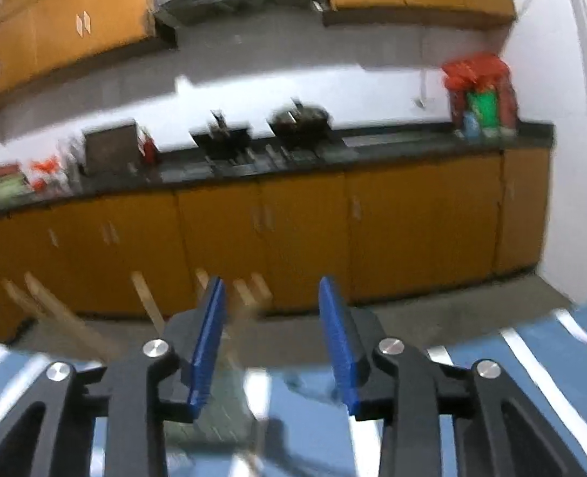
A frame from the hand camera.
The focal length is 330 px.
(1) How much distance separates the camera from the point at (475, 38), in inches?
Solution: 63.7
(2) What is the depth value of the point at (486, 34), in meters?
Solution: 1.599
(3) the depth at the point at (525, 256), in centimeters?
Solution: 152.0
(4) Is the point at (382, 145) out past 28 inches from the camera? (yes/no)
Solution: yes
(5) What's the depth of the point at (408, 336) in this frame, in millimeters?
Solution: 1359
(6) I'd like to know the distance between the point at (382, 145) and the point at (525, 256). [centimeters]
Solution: 103.3
